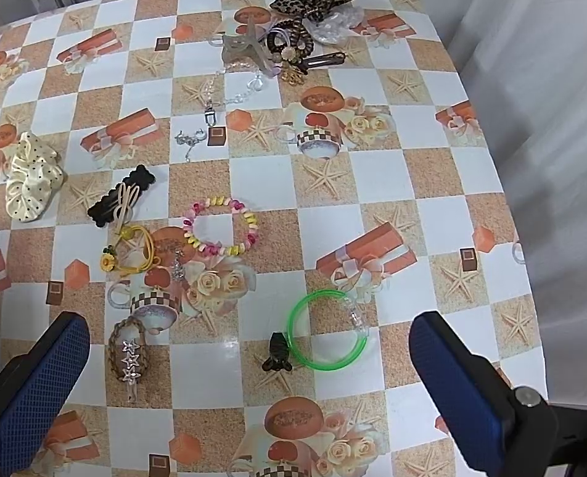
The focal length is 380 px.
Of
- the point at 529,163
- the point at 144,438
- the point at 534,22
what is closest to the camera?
the point at 144,438

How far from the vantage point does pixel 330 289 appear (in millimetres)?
364

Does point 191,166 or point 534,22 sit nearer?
point 191,166

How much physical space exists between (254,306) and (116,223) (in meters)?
0.17

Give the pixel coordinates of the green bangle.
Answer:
(327, 330)

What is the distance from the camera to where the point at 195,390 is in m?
0.32

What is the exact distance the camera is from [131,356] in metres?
0.32

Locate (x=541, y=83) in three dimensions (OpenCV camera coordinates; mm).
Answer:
(427, -244, 499)

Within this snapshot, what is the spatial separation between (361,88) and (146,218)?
30.1 cm

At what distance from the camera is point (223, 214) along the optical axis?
0.38m

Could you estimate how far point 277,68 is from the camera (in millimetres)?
440

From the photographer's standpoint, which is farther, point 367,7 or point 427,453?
point 367,7

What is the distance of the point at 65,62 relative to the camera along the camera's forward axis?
427 millimetres

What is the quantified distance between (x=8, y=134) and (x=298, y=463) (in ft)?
1.72

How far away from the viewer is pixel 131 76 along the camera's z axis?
1.400 feet

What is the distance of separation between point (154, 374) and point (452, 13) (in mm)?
873

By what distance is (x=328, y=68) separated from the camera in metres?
0.45

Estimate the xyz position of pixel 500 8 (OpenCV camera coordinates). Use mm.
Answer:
(388, -394, 515)
